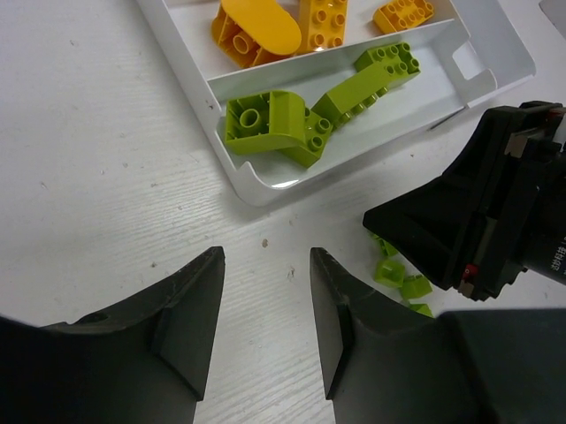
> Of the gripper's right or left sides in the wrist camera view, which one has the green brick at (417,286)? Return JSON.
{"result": "right"}
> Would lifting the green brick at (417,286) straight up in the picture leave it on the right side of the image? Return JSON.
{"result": "yes"}
